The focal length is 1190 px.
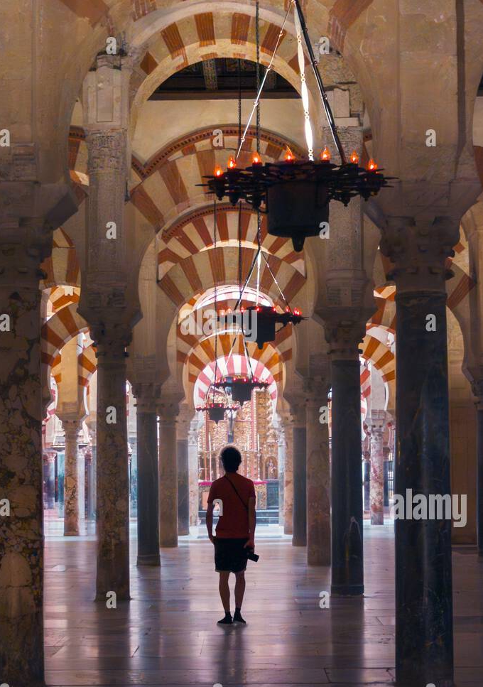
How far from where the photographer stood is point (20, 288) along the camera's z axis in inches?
193

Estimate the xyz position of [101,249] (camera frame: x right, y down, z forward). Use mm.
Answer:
(-955, -646, 8147)

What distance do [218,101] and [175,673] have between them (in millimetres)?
7094

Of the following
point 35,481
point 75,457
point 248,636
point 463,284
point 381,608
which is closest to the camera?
point 35,481

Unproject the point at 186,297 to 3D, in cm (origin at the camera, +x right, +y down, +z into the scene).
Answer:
(-66, -55, 1431)

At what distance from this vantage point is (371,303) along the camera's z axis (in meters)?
8.77

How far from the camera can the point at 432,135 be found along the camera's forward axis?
5.03 metres

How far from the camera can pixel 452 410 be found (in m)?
14.4

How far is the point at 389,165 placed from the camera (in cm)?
512

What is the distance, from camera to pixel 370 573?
415 inches

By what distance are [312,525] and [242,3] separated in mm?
5424

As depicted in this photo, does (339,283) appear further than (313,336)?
No

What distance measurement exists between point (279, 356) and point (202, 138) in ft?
25.7

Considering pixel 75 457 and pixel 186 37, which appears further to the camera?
pixel 75 457

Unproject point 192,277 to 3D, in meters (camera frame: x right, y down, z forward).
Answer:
(-0.59, -0.81, 14.56)

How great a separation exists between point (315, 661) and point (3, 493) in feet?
5.46

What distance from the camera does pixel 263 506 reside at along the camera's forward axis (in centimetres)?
3272

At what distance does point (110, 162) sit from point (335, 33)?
118 inches

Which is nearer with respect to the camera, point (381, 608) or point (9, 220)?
point (9, 220)

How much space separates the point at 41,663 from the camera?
476 cm

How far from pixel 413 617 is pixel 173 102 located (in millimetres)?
7181

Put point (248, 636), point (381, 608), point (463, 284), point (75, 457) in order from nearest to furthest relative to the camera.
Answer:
point (248, 636)
point (381, 608)
point (463, 284)
point (75, 457)

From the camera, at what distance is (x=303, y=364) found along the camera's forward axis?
1297 cm
